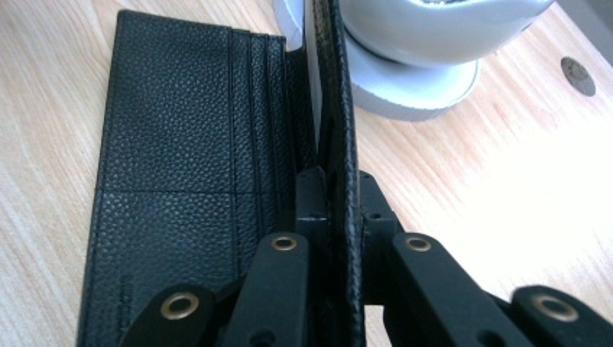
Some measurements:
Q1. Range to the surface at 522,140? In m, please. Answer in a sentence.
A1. The surface at 522,140 has a depth from the camera of 0.252 m.

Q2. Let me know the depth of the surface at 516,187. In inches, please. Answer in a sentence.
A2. The surface at 516,187 appears at a camera distance of 9.0 in.

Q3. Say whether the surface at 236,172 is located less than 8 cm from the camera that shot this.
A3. No

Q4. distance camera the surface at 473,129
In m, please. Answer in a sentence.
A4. The surface at 473,129 has a depth from the camera of 0.234 m.

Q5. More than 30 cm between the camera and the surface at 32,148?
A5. No

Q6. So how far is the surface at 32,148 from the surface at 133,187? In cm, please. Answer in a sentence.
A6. The segment joining the surface at 32,148 and the surface at 133,187 has a length of 4.3 cm.

